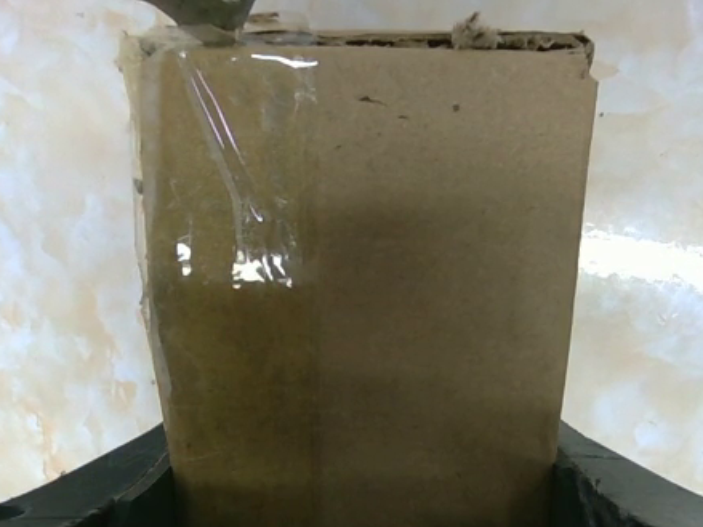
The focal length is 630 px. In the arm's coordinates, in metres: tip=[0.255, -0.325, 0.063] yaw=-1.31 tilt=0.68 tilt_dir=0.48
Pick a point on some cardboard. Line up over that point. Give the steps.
Cardboard: pixel (362, 197)
Spot straight below the gripper: (366, 398)
Error right in the image ~ 0.011 m
Error up in the image ~ 0.048 m
Image right, in the arm's axes = (cos(yaw), sin(yaw)) = (cos(-1.31), sin(-1.31)) = (0.258, -0.966)
Image up, in the arm's axes = (-sin(yaw), cos(yaw)) = (0.966, 0.258)
Move = error right * image right + error up * image up = 0.011 * (0.258, -0.966) + 0.048 * (0.966, 0.258) = (0.049, 0.002) m
New position = tip + move = (0.255, -0.325) + (0.049, 0.002) = (0.304, -0.323) m
Distance to move = sqrt(0.049**2 + 0.002**2) = 0.049 m
Lined up already (within 0.02 m)? 0.049 >= 0.02, so no
